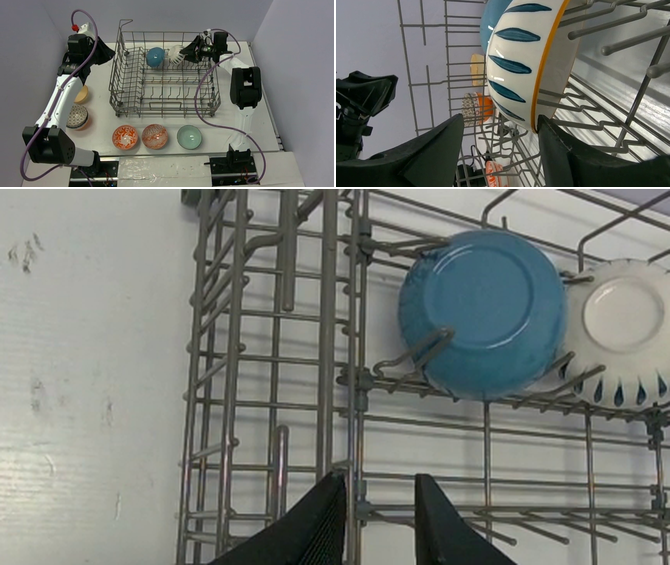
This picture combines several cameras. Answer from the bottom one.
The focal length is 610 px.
The remaining forward travel before the fingers are even with the teal-blue bowl at pixel [481, 313] is 20.6 centimeters.
The arm's lateral step to align the jaws with the teal-blue bowl at pixel [481, 313] is 5.3 centimeters right.
